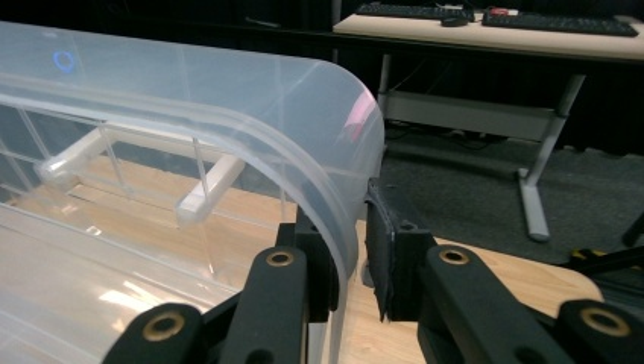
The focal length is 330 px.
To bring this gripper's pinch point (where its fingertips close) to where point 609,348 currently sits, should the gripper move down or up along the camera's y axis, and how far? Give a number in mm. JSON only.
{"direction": "down", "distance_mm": 18}

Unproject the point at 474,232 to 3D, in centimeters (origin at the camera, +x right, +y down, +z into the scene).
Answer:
(63.2, 21.0, 135.8)

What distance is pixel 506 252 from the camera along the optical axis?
50.17 inches

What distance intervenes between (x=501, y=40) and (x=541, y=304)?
84.6 cm

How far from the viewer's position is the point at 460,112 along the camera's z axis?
153.9 cm

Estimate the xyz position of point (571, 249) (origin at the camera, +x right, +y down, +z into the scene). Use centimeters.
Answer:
(98.4, 26.6, 128.7)

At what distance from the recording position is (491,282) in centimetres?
6.1

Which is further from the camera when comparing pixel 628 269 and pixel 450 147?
pixel 450 147

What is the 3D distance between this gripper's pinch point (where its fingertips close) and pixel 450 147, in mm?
1933

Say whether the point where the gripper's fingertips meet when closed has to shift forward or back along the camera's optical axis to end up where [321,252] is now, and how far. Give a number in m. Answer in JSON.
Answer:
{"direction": "back", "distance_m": 0.033}

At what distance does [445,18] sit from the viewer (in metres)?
1.123

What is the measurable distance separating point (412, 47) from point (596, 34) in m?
0.583

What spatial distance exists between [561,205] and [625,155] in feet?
2.303

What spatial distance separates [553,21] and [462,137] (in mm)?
901

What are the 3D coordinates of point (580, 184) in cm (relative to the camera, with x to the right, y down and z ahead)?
(128.6, 1.1, 162.4)

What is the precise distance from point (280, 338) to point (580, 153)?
7.656 feet

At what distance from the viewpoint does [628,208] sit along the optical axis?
1.487 metres

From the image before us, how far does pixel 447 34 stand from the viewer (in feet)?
3.290

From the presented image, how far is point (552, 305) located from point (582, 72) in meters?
0.821

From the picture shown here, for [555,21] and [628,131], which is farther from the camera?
[628,131]

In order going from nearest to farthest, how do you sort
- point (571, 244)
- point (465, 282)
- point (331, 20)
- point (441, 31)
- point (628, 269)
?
point (465, 282), point (441, 31), point (628, 269), point (571, 244), point (331, 20)

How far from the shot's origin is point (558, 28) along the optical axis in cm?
104.2

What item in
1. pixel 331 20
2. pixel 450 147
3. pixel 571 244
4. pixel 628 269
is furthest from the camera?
pixel 450 147

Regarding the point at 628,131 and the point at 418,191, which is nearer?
the point at 418,191

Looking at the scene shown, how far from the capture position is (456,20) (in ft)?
3.576

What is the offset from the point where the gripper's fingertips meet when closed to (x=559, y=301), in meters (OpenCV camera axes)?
(0.258, 0.127, 0.254)

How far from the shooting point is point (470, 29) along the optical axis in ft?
3.442
